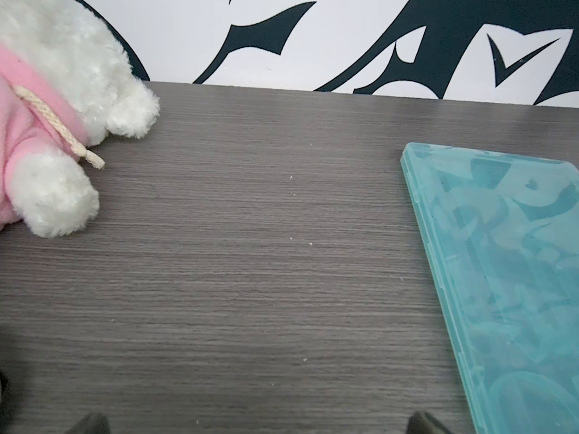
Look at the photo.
What's the fingertip-to-target distance if the target is the teal case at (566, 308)? Round it.
Approximately 24 cm.
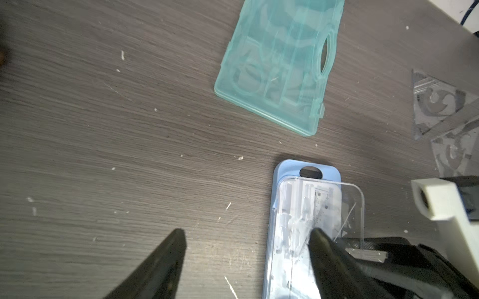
What's the fingertip-to-target distance if the target is the light-blue plastic ruler-set tray at (278, 59)? Round it.
Approximately 23 cm.
